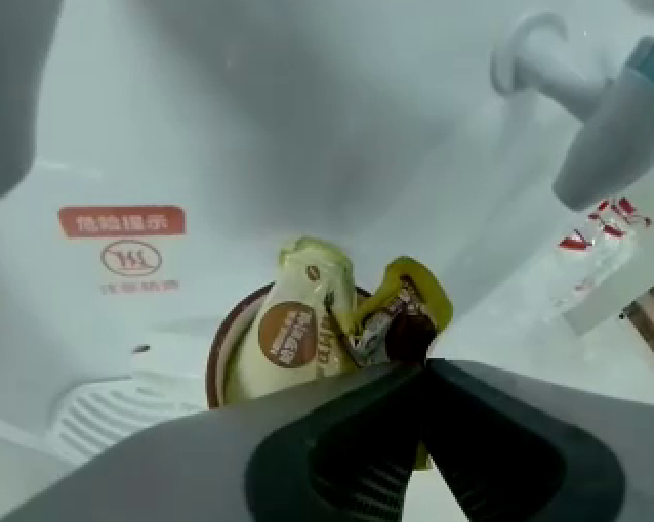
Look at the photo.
- Is distance camera to the spot at (614, 342) smaller than 250 cm?
- yes
- Camera distance of the spot at (605, 236)?
- The picture puts the spot at (605, 236) at a depth of 56.2 cm.
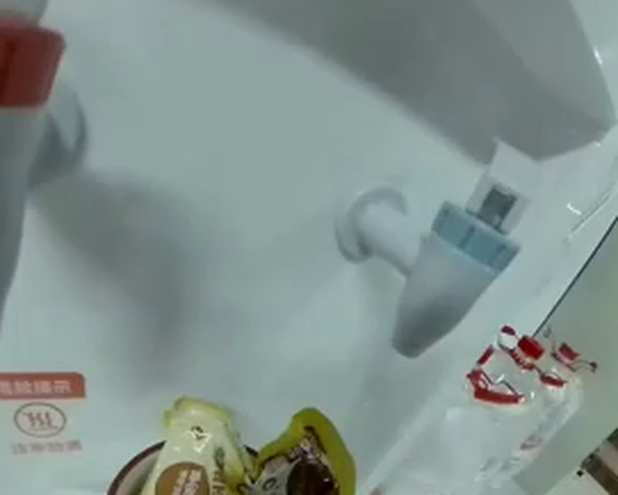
- Is distance camera to the spot at (605, 190) smaller than 230 cm?
- yes
- Camera distance of the spot at (450, 418)?
- The picture puts the spot at (450, 418) at a depth of 47.0 cm.
